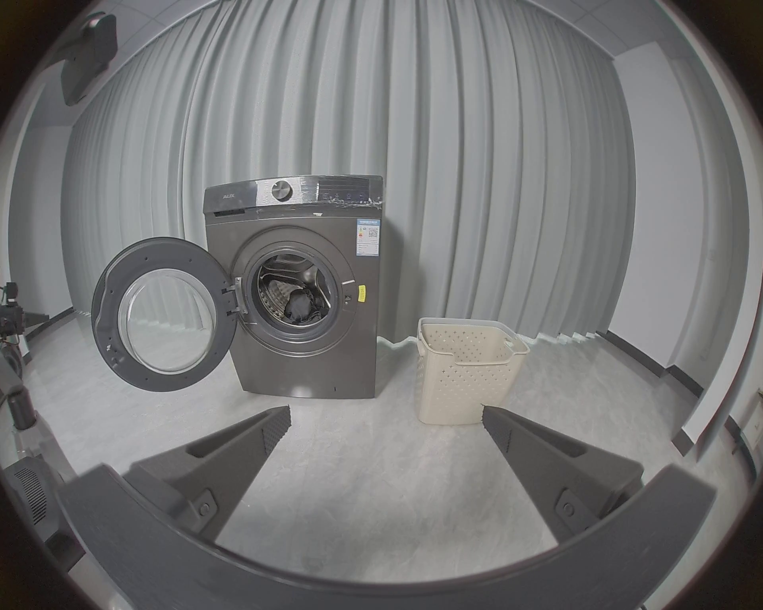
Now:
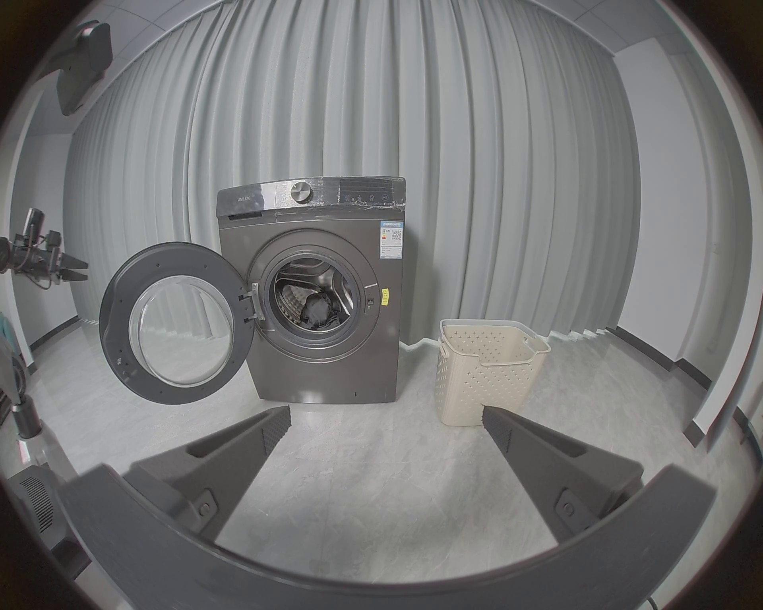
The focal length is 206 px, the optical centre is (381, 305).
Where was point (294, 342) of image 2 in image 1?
[275, 336]
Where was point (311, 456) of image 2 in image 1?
[288, 448]
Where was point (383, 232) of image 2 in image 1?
[360, 230]
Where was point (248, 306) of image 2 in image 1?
[231, 299]
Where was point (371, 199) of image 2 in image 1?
[348, 198]
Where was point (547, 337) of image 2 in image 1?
[534, 339]
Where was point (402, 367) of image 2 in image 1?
[383, 364]
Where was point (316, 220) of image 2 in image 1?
[296, 217]
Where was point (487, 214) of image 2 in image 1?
[475, 214]
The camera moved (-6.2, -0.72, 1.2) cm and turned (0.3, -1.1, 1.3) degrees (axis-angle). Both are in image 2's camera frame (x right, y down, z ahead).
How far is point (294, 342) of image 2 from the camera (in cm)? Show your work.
Same point in image 1: (275, 336)
Lens distortion: too large to triangulate
Depth by eye ≈ 69.7 cm
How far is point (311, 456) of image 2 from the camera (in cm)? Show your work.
Same point in image 1: (288, 448)
Lens distortion: too large to triangulate
Depth by eye ≈ 58.2 cm
